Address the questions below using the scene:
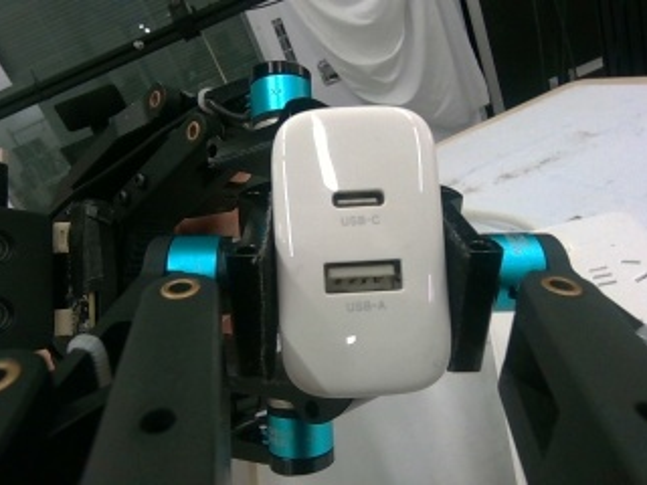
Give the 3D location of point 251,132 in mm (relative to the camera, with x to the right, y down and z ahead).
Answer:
(-17, -26, 102)

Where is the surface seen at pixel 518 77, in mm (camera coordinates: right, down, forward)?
(795, -673, 1806)

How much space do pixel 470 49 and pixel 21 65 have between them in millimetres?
1926

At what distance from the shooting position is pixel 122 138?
12.7 cm

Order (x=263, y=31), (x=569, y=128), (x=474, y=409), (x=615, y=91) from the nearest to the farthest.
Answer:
(x=474, y=409) → (x=569, y=128) → (x=615, y=91) → (x=263, y=31)

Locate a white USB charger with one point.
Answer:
(358, 263)

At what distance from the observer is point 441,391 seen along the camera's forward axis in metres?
0.23

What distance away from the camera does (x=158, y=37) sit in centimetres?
126.3

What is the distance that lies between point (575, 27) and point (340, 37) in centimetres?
77.9

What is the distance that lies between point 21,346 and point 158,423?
0.11m

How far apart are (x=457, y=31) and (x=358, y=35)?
39.3 centimetres

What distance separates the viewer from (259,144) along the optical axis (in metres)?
0.10

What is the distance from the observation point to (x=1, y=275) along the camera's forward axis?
0.409ft

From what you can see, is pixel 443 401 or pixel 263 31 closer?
pixel 443 401

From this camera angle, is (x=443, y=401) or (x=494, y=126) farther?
(x=494, y=126)

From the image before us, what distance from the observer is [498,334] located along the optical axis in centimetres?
20.7

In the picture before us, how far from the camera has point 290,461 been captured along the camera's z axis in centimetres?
9.4

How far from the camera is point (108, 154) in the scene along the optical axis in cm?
13.1
